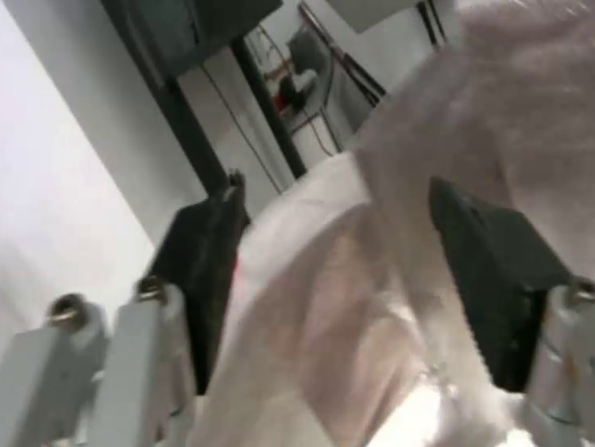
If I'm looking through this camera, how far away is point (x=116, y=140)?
Its depth is about 0.723m.
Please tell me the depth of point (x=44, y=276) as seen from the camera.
Approximately 0.798m.
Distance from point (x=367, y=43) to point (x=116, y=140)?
I get 2.240m.
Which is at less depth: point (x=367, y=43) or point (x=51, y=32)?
Point (x=51, y=32) sits closer.
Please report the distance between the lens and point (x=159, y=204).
Somewhere near 0.776m.
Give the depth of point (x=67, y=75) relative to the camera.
0.669m or so.
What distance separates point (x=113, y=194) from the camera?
Maybe 0.708m.
